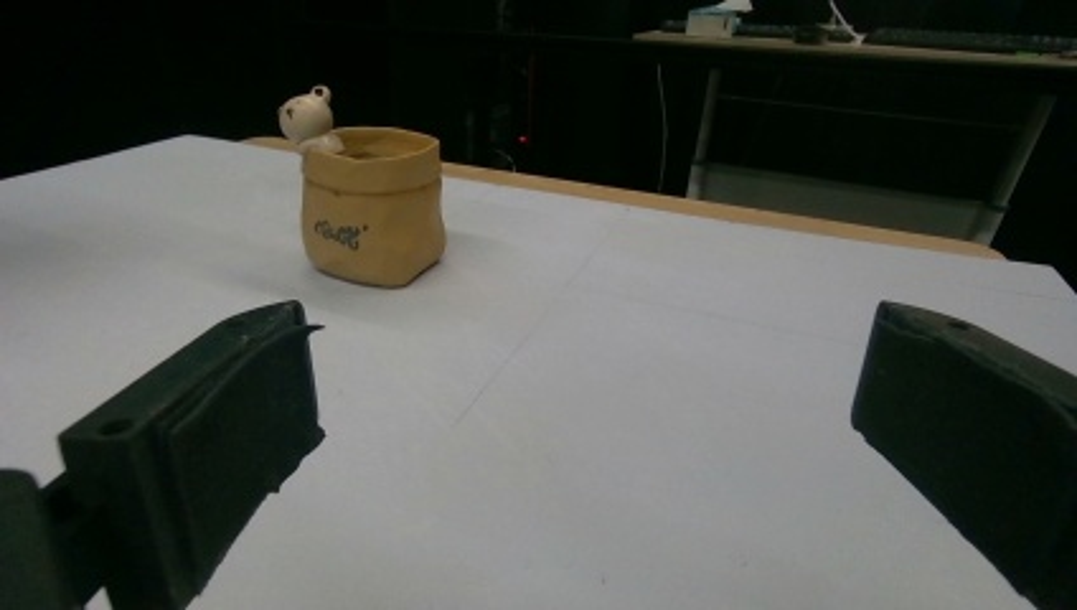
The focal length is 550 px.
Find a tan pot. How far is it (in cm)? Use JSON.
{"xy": [372, 186], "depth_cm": 29.3}
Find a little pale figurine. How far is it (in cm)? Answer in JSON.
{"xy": [303, 115], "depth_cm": 29.1}
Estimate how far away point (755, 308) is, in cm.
31.3
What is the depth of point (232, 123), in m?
1.407
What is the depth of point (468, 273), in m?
0.344
